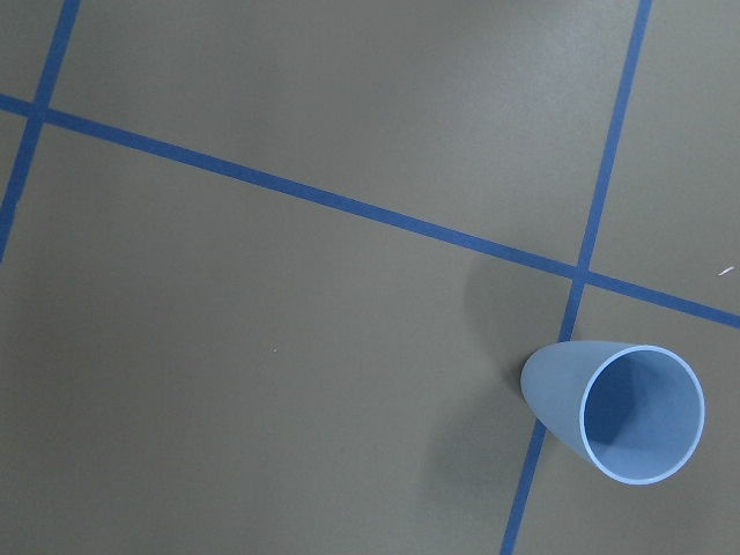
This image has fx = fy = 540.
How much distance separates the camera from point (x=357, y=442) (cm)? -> 38.7 cm.
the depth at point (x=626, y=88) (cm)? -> 41.6 cm.
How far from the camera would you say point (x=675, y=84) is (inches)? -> 16.6 in.
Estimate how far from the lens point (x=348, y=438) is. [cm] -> 38.6 cm.
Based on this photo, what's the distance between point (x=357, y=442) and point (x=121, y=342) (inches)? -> 7.0 in.
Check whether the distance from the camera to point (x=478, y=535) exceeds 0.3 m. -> Yes.
